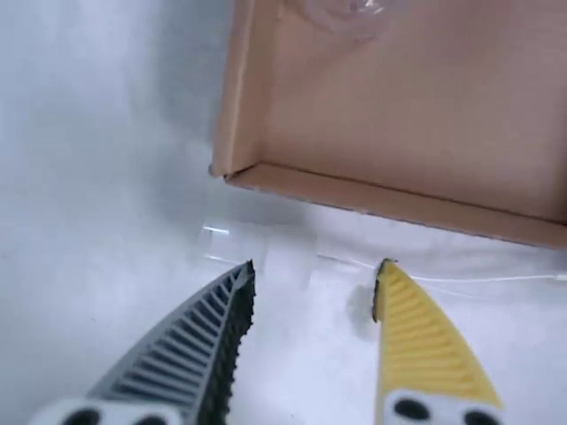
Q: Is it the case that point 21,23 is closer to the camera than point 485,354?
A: Yes
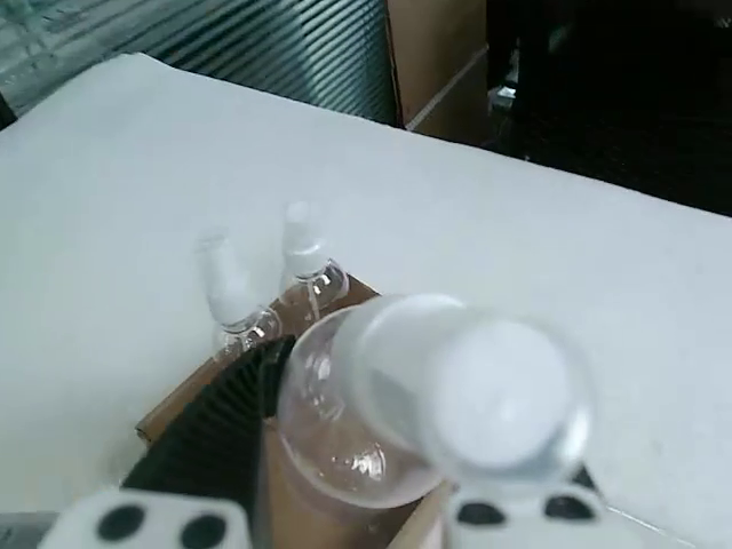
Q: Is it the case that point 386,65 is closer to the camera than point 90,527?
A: No
